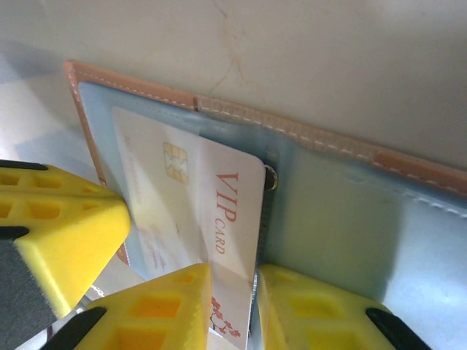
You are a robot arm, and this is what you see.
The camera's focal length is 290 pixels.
Query: I want to know the distance between the gripper fingertips and the white credit card marked VIP at pixel x=197, y=197. Use a full sentence.
Result: Measured from the fingertips, the white credit card marked VIP at pixel x=197, y=197 is 30 mm away.
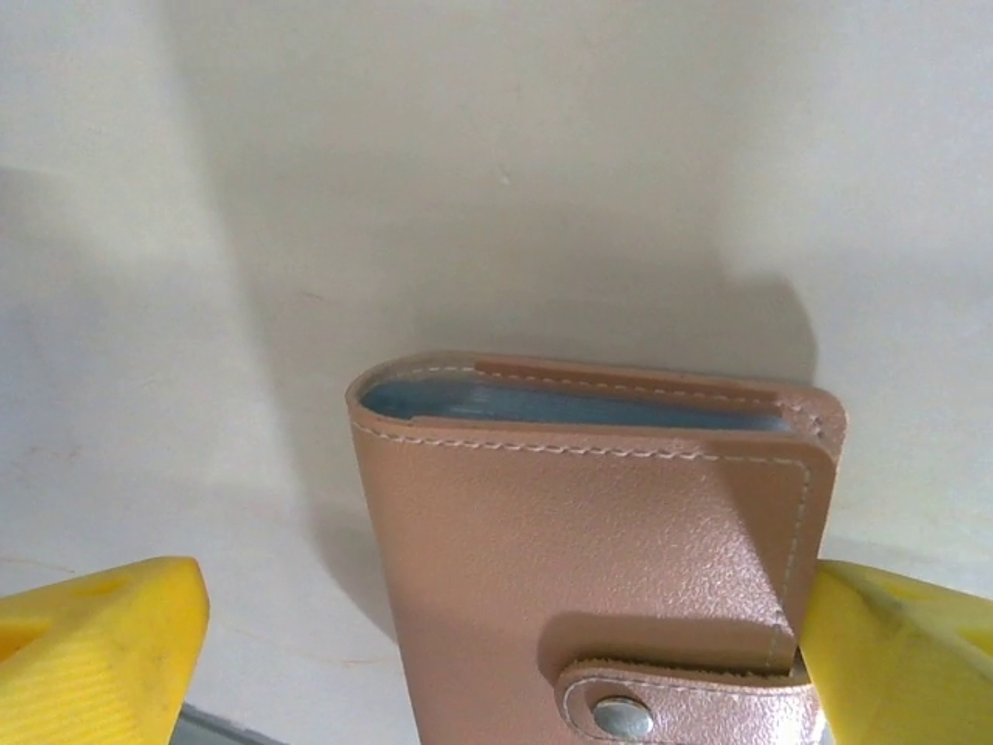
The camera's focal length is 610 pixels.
Query: I want to know the distance between the gripper fingertips and the shiny metal stud at pixel x=622, y=717. Use a full sentence.
Result: Measured from the fingertips, the shiny metal stud at pixel x=622, y=717 is 29 mm away.
